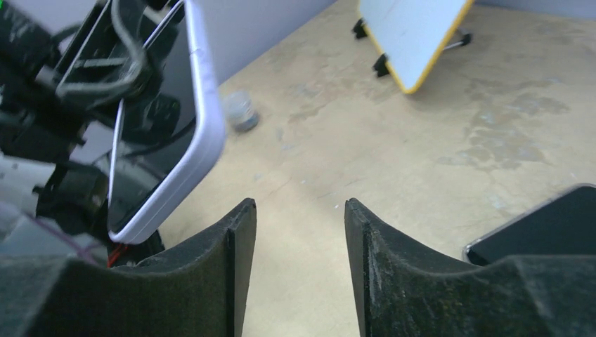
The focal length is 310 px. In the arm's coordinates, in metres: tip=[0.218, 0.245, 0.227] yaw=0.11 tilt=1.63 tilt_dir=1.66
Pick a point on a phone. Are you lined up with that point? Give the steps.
Phone: at (553, 229)
Going straight down, the gripper lands at: (378, 325)
Error right in the image ≈ 0.180 m
Error up in the image ≈ 0.065 m
Image right, in the arm's axes = (cos(yaw), sin(yaw)) = (cos(0.11), sin(0.11)) = (0.994, 0.110)
Image up, in the arm's axes = (-sin(yaw), cos(yaw)) = (-0.110, 0.994)
Move = error right · image right + error up · image up = 0.180 · (0.994, 0.110) + 0.065 · (-0.110, 0.994) = (0.172, 0.084) m
Target = tip + move = (0.218, 0.245) + (0.172, 0.084) = (0.390, 0.329) m
Distance to move = √(0.172² + 0.084²) = 0.191 m
Lined up (within 0.02 m)? 0.191 ≥ 0.02, so no
